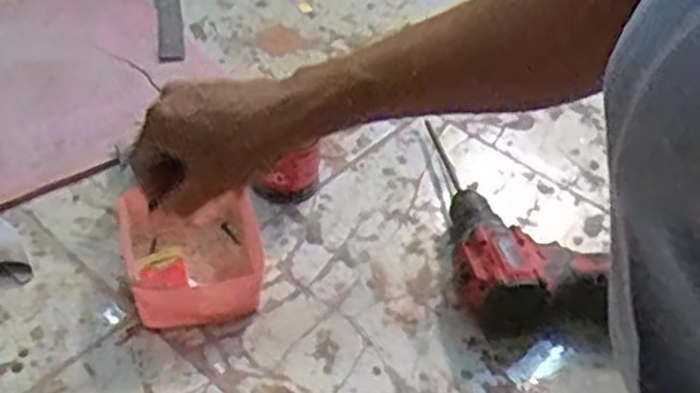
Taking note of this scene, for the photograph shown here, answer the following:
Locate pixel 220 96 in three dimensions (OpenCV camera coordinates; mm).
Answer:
(-83, -64, 516)

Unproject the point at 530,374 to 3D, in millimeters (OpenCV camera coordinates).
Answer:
(144, 143, 658)

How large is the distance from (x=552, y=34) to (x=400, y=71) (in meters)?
0.096

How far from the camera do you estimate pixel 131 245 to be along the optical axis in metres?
0.690

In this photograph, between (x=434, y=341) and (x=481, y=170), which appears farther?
(x=481, y=170)

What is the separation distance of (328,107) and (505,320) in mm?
289

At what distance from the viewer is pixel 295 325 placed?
26.59 inches

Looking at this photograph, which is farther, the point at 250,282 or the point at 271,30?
the point at 271,30

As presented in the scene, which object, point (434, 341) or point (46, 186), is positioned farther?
point (46, 186)

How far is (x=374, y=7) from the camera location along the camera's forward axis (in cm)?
102.9

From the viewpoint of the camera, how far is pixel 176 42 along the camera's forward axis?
92.2 centimetres

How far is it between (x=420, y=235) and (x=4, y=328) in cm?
36.9

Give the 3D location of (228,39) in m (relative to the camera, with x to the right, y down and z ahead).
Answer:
(-0.144, -0.186, 0.956)

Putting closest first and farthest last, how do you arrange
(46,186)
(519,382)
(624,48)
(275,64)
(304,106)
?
(624,48) → (304,106) → (519,382) → (46,186) → (275,64)

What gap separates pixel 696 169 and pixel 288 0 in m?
0.833

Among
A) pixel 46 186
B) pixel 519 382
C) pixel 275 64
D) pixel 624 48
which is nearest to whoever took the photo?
pixel 624 48

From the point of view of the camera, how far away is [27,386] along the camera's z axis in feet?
2.009

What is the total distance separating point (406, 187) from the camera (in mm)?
807

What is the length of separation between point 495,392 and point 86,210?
0.398 meters

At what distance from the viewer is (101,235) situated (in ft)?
2.382

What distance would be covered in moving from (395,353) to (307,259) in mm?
121

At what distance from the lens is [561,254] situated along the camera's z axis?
2.294 ft

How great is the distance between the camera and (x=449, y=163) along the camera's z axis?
0.837m
